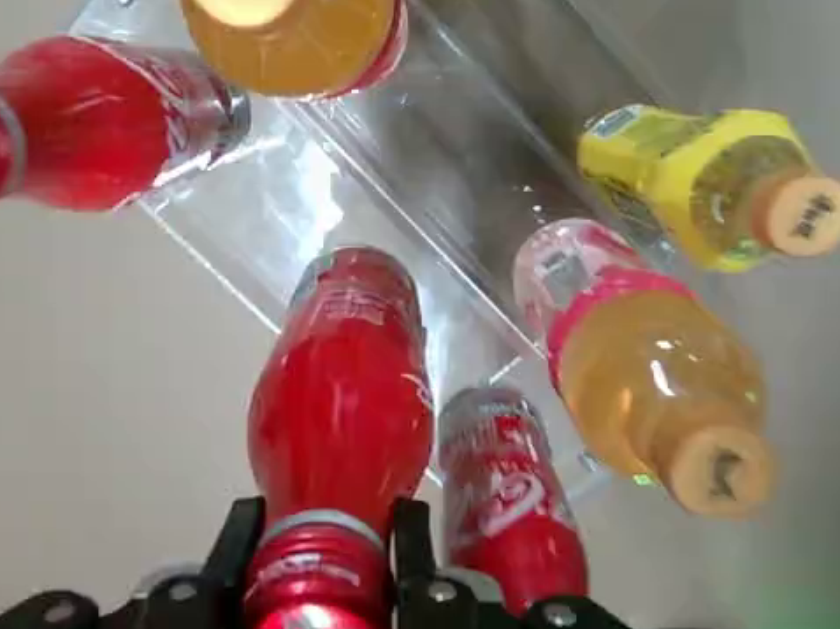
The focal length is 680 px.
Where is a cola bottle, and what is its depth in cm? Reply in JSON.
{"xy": [340, 408], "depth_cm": 16.6}
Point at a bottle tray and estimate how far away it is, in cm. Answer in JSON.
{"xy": [420, 148], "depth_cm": 45.2}
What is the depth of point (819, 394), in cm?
48.7
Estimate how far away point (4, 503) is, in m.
0.567
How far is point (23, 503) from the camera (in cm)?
56.5
